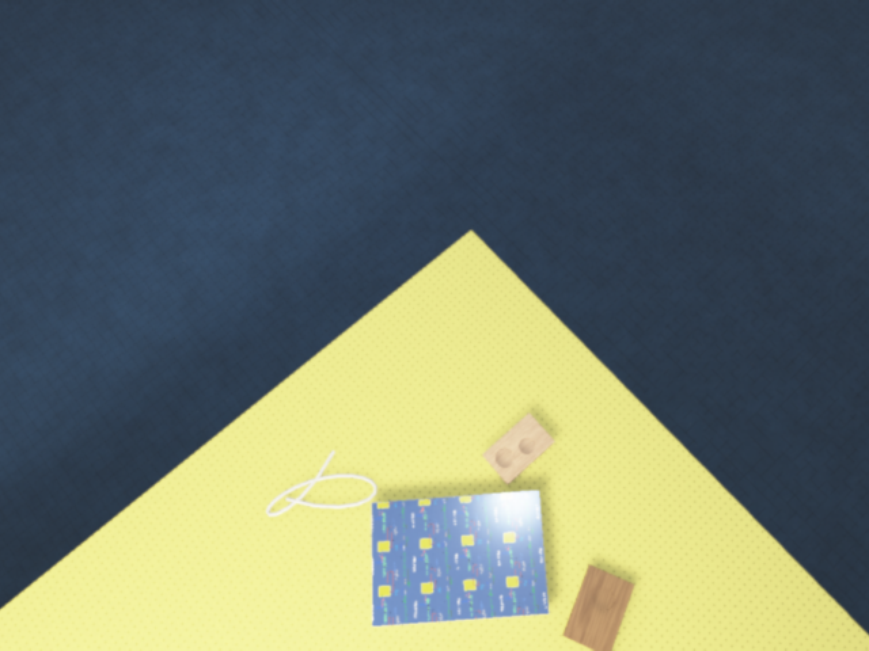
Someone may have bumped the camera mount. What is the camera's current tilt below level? approx. 70°
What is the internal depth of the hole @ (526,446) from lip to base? approx. 0.3 inches
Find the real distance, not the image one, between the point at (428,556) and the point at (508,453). approx. 7.5 inches
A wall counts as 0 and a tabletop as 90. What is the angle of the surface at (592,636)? approx. 90°
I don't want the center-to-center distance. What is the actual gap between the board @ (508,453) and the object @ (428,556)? approx. 0.5 inches
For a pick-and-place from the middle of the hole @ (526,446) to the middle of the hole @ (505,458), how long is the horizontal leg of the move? approx. 1.5 inches
